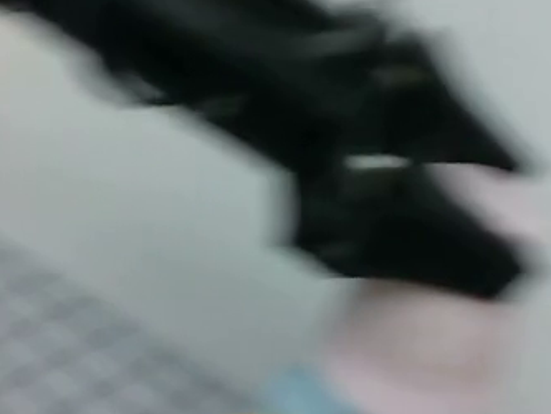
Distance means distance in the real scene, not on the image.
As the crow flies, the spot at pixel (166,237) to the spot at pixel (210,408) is 127 millimeters.
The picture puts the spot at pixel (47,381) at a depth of 677 millimeters.
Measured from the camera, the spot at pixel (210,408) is 697 millimeters away.
